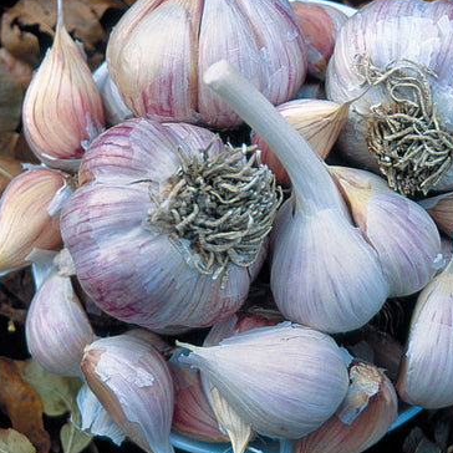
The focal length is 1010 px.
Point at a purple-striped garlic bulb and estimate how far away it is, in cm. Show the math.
Position in the image: (168, 223)
Edge pixels: (141, 118), (196, 325)
Span in pixels = √((196 - 141)² + (325 - 118)²) = 214 px
Actual span ≈ 5.1 cm
Depth = focal length · actual span / span in pixels = 1010 · 5.1 / 214 = 24.1 cm
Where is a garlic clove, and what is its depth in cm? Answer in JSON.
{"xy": [62, 98], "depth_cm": 27.6}
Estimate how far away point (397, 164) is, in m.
0.257
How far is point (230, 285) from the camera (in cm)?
24.9
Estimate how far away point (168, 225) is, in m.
0.236
